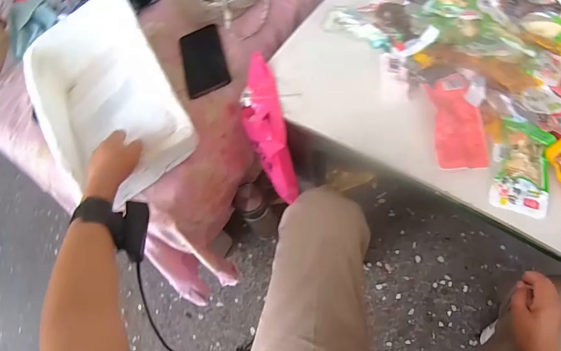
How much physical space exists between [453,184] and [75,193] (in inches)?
21.70

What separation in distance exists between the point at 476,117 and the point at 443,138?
0.06 metres

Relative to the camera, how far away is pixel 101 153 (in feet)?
1.65

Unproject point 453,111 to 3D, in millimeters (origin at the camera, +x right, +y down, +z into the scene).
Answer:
(226, -90, 481)

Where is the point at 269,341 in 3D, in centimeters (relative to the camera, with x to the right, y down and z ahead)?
(-1.9, 20.2, 45.2)

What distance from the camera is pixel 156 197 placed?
57.7 centimetres

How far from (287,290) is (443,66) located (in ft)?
1.29

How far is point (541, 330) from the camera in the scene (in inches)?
13.52

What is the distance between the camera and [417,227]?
2.964 ft

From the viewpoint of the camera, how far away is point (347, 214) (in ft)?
1.65

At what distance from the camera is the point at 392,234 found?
90.8cm

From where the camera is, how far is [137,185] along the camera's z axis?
556mm

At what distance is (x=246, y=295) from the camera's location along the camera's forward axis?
2.951ft

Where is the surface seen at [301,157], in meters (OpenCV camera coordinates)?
(0.035, -0.031, 0.666)

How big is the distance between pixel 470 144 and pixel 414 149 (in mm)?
76

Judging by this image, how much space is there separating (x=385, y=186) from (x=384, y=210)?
63mm

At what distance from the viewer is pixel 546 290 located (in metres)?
0.36
